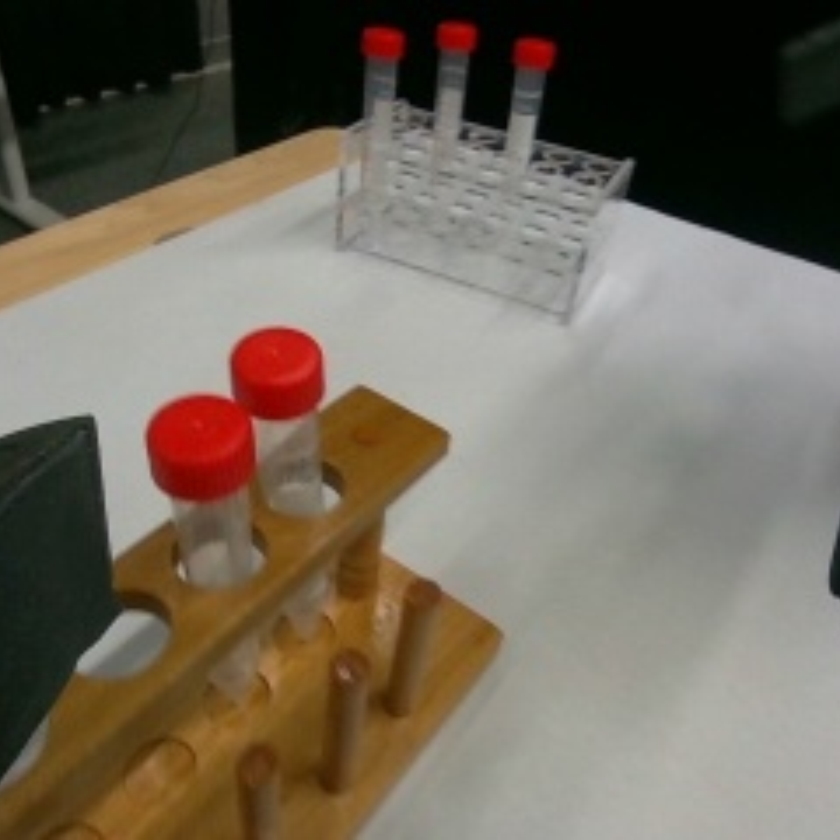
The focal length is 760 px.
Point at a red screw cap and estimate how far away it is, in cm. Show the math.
Position in the image: (201, 428)
Opposite edges: (148, 448), (253, 448)
Size in pixels = 253 − 148 = 105 px
True size ≈ 2.0 cm
Distance from the camera = focal length × true size ÷ size in pixels = 760 × 2.0 ÷ 105 = 14.5 cm
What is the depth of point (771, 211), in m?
0.861
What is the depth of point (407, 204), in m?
0.447
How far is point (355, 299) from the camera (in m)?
0.437
